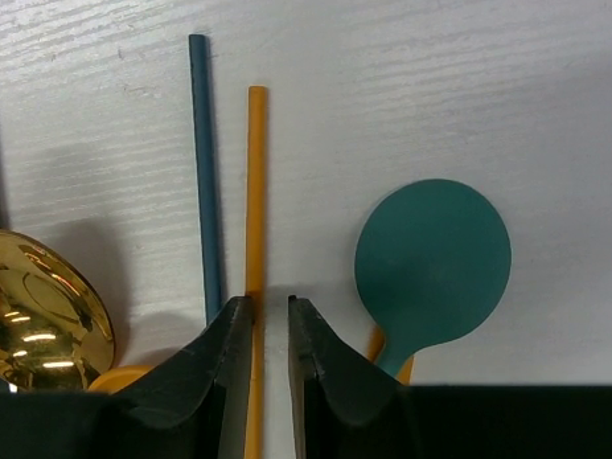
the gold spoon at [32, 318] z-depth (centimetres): 13.5
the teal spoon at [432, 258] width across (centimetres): 4.3
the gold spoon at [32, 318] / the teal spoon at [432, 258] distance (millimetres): 108
